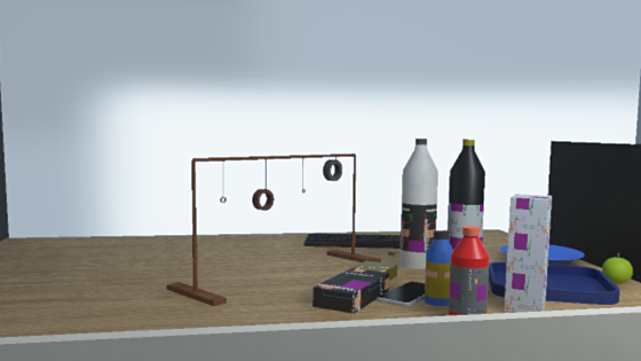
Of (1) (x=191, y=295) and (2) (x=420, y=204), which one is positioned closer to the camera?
(1) (x=191, y=295)

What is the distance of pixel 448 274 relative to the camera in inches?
42.07

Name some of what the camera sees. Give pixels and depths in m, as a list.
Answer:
- box [528, 252]: 1.017 m
- phone [404, 295]: 1.117 m
- bottle [468, 275]: 0.969 m

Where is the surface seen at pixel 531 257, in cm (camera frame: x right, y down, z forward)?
(38.0, 13.8, 101.4)

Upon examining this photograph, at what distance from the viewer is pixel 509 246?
103.0cm

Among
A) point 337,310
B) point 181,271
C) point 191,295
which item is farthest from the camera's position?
point 181,271

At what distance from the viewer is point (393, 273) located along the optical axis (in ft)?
4.172

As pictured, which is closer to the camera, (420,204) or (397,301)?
(397,301)

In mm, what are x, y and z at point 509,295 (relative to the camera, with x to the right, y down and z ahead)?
(349, 211, 1036)

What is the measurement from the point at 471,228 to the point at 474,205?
1.294 feet

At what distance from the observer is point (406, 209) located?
4.496 ft

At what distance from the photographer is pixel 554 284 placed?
1216mm

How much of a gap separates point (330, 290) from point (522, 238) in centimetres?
36.0

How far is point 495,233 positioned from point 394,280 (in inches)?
28.67

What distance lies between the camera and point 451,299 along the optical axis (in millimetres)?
996

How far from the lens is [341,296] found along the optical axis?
1.036m

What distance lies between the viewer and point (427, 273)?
3.557 feet

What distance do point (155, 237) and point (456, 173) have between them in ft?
3.009
